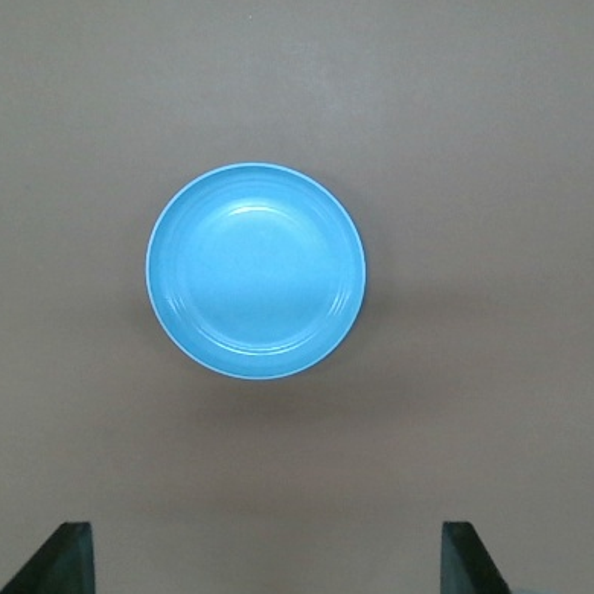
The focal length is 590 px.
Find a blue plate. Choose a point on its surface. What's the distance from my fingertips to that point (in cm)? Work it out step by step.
Where the fingertips would meet: at (269, 534), depth: about 16.4 cm
Blue plate: at (256, 259), depth: about 54.4 cm
Forward = object depth - fingertip depth = 54.4 - 16.4 = 38.0 cm
Right of the fingertips: about -3.5 cm
Down from the fingertips: about -11.0 cm
Straight-line distance = sqrt(forward^2 + right^2 + down^2) = sqrt(38.0^2 + (-3.5)^2 + (-11.0)^2) = 39.7 cm
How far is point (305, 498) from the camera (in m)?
0.602
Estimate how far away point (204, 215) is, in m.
0.534
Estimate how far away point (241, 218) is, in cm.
53.6
